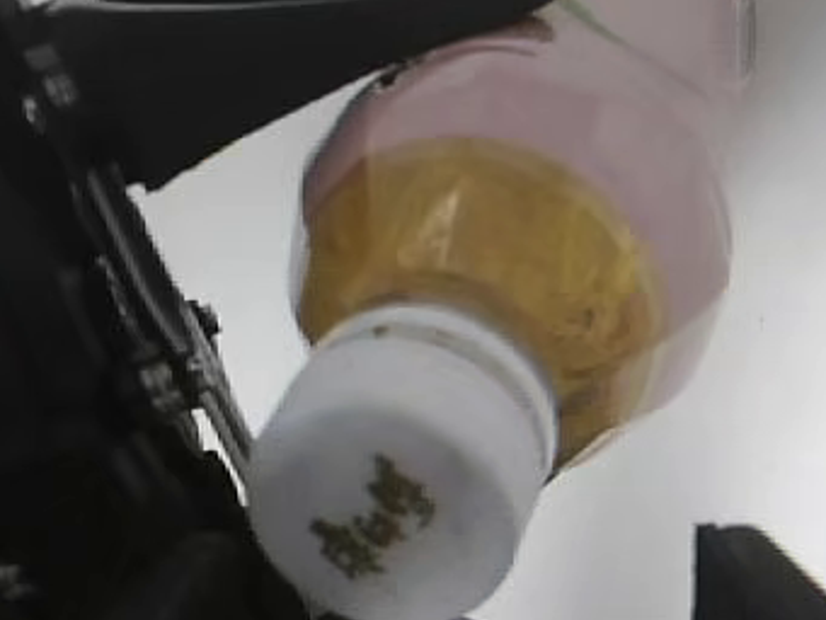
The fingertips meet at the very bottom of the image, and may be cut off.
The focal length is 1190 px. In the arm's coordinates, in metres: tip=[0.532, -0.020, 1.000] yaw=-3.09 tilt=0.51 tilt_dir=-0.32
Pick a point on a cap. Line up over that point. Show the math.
Cap: pixel (400, 497)
Where the gripper would land: (468, 614)
Error right in the picture ≈ -0.003 m
Error up in the picture ≈ 0.014 m
Picture right, in the arm's axes = (cos(yaw), sin(yaw)) = (cos(-3.09), sin(-3.09)) = (-0.999, -0.052)
Picture up, in the arm's axes = (-sin(yaw), cos(yaw)) = (0.052, -0.999)
Move = error right × picture right + error up × picture up = -0.003 × (-0.999, -0.052) + 0.014 × (0.052, -0.999) = (0.004, -0.014) m
New position = tip + move = (0.532, -0.020) + (0.004, -0.014) = (0.536, -0.034) m
Distance to move = √(0.004² + (-0.014)²) = 0.015 m
Already lined up (within 0.02 m)? 0.015 < 0.02, so yes
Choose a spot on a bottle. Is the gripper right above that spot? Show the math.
Bottle: pixel (538, 192)
Where the gripper would land: (468, 614)
Error right in the picture ≈ -0.004 m
Error up in the picture ≈ 0.040 m
Picture right, in the arm's axes = (cos(yaw), sin(yaw)) = (cos(-3.09), sin(-3.09)) = (-0.999, -0.052)
Picture up, in the arm's axes = (-sin(yaw), cos(yaw)) = (0.052, -0.999)
Move = error right × picture right + error up × picture up = -0.004 × (-0.999, -0.052) + 0.040 × (0.052, -0.999) = (0.006, -0.040) m
New position = tip + move = (0.532, -0.020) + (0.006, -0.040) = (0.538, -0.060) m
Distance to move = √(0.006² + (-0.040)²) = 0.040 m
Lined up (within 0.02 m)? 0.040 ≥ 0.02, so no
